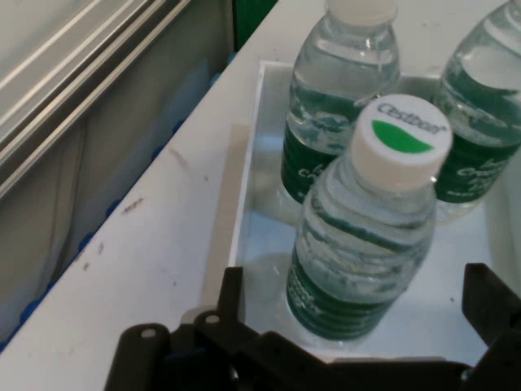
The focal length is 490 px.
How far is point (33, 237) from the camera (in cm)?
64.8
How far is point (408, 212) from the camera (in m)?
0.189
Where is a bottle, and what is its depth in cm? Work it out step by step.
Position in the image: (366, 230)
Edges: (304, 201), (432, 233)
Size in the image = sqrt((432 - 304)^2 + (233 - 201)^2) = 132 px
True size: about 5.6 cm
Depth = focal length * true size / size in the image = 490 * 5.6 / 132 = 20.8 cm
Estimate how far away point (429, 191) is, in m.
0.190
